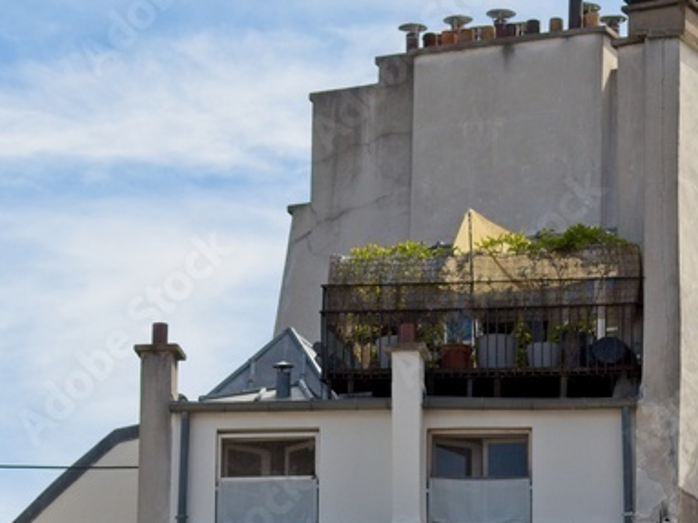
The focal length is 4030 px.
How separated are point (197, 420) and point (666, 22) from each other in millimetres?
9979

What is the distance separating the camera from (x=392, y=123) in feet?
183

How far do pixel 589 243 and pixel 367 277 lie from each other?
285 cm

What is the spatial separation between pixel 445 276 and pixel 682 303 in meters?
3.08

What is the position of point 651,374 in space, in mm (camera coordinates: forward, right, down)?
(49226, 3694, 1380)

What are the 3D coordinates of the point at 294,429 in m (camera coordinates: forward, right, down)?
(49.06, -0.67, 2.04)

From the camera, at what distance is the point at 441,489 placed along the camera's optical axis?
1910 inches

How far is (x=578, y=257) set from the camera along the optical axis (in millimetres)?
50554

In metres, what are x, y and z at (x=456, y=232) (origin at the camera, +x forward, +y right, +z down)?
(53.51, 1.43, -0.39)

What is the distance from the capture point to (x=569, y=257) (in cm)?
5055

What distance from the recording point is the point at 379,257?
168ft

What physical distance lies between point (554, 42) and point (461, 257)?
155 inches

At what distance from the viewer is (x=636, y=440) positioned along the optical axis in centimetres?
4868

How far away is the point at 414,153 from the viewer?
55.0 m

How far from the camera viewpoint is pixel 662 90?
51546 mm

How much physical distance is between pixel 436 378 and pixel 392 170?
6.08 meters

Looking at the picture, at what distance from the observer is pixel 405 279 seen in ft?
167

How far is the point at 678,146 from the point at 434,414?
16.9 feet
